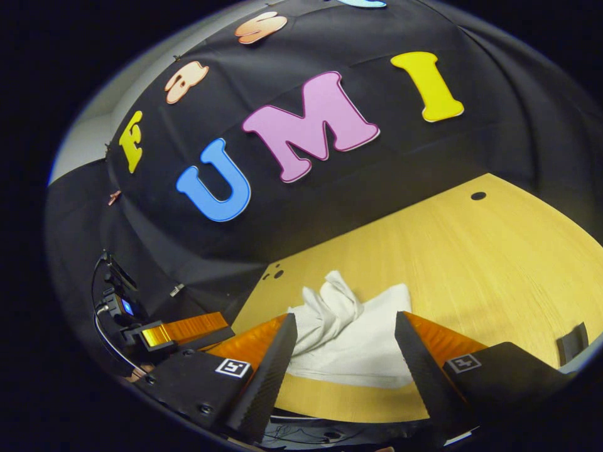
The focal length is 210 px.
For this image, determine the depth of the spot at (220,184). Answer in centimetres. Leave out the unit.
70.0
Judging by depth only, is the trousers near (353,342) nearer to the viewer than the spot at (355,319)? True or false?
true
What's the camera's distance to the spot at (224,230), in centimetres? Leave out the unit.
81.2
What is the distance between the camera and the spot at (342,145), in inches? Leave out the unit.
22.5
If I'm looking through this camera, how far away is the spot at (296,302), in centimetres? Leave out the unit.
61.3
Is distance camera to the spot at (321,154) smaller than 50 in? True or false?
true
